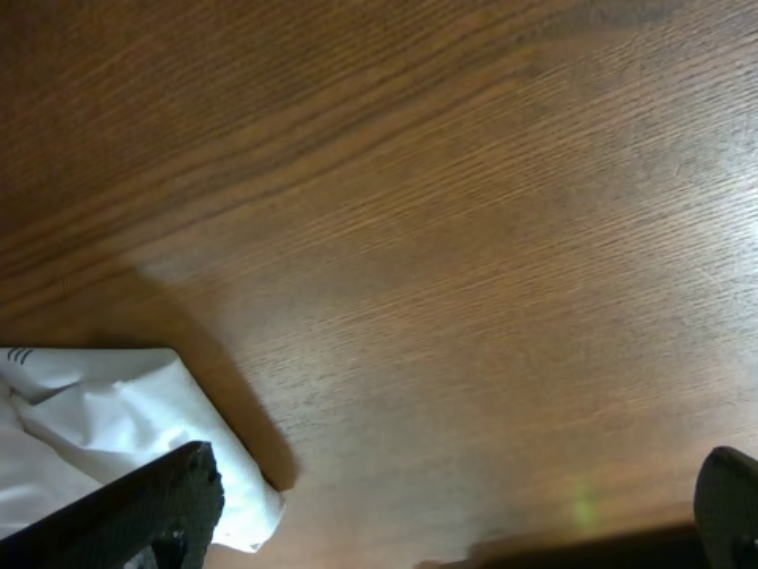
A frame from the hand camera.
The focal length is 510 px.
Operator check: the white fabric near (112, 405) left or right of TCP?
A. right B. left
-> B. left
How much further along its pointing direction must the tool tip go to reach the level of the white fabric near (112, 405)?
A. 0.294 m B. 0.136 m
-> B. 0.136 m
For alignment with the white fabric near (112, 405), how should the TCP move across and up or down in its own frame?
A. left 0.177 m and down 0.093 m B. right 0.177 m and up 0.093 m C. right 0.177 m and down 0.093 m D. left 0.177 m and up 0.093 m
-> A. left 0.177 m and down 0.093 m
